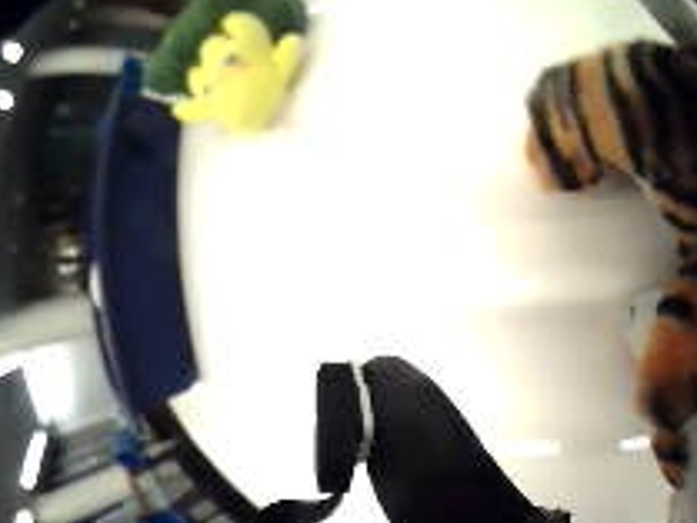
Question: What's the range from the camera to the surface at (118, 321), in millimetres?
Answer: Approx. 196 mm

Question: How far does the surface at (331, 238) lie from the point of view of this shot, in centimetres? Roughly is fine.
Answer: Approx. 16 cm

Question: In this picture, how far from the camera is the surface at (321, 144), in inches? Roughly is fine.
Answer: Approx. 7 in

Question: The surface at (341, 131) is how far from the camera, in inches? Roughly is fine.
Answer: Approx. 6 in

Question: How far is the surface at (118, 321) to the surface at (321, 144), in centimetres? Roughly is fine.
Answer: Approx. 25 cm

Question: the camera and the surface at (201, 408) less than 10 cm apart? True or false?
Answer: False

